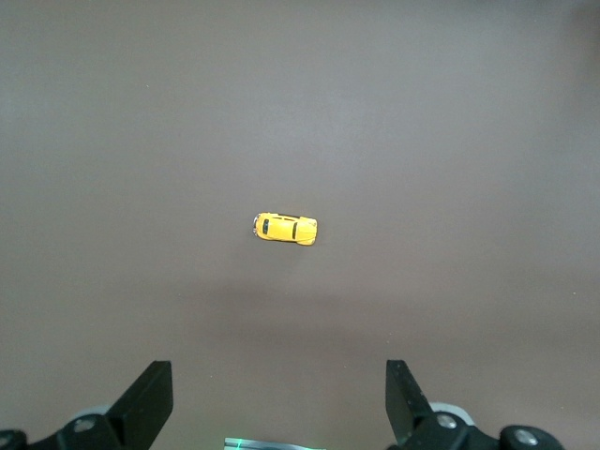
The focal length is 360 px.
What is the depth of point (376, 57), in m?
0.614
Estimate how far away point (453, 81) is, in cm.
61.6
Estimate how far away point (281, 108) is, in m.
0.626
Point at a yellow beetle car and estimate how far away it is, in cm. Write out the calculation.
Position in the image: (272, 225)
Endpoints: (254, 224), (315, 232)
Size in the image = √((315 − 254)² + (232 − 224)²) = 62 px
Real size ≈ 10.6 cm
Depth = focal length × real size / size in the image = 360 × 10.6 / 62 = 61.5 cm
